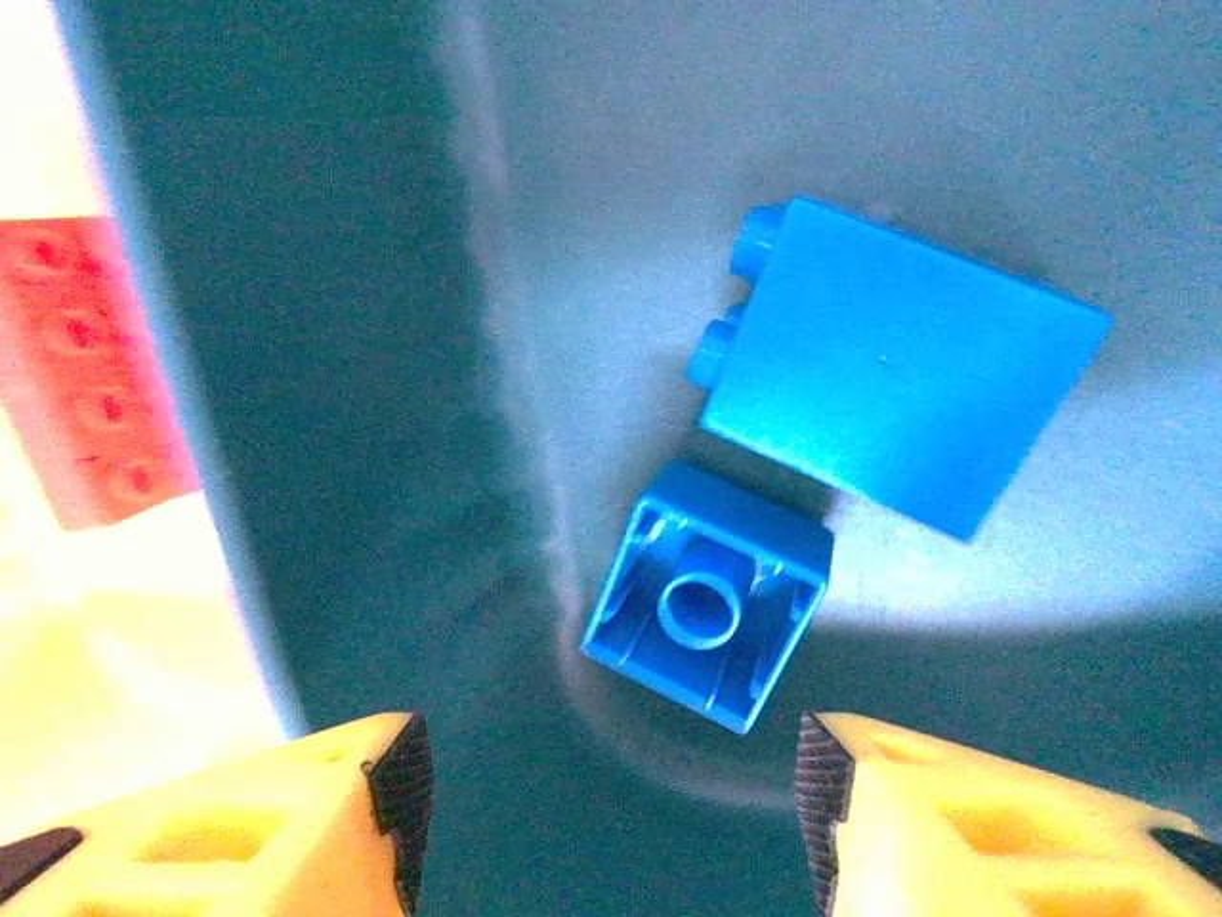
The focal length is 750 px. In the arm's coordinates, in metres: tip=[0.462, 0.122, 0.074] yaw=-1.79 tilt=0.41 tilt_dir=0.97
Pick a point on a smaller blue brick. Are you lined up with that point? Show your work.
Smaller blue brick: at (707, 616)
Going straight down, the gripper lands at: (691, 625)
Gap right in the picture ≈ 0.002 m
Gap up in the picture ≈ 0.000 m
Picture right, in the arm's axes = (cos(yaw), sin(yaw)) = (cos(-1.79), sin(-1.79)) = (-0.217, -0.976)
Picture up, in the arm's axes = (-sin(yaw), cos(yaw)) = (0.976, -0.217)
Move = gap right · picture right + gap up · picture up = 0.002 · (-0.217, -0.976) + 0.000 · (0.976, -0.217) = (0.000, -0.002) m
Target = tip + move = (0.462, 0.122) + (0.000, -0.002) = (0.462, 0.120) m
Distance to move = √(0.000² + (-0.002)²) = 0.002 m
Lined up (within 0.02 m)? 0.002 < 0.02, so yes
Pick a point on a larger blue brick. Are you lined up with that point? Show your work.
Larger blue brick: at (898, 363)
Going straight down, the gripper lands at: (691, 625)
Gap right in the picture ≈ 0.028 m
Gap up in the picture ≈ 0.046 m
Picture right, in the arm's axes = (cos(yaw), sin(yaw)) = (cos(-1.79), sin(-1.79)) = (-0.217, -0.976)
Picture up, in the arm's axes = (-sin(yaw), cos(yaw)) = (0.976, -0.217)
Move = gap right · picture right + gap up · picture up = 0.028 · (-0.217, -0.976) + 0.046 · (0.976, -0.217) = (0.039, -0.037) m
Target = tip + move = (0.462, 0.122) + (0.039, -0.037) = (0.501, 0.085) m
Distance to move = √(0.039² + (-0.037)²) = 0.054 m
Lined up (within 0.02 m)? 0.054 ≥ 0.02, so no
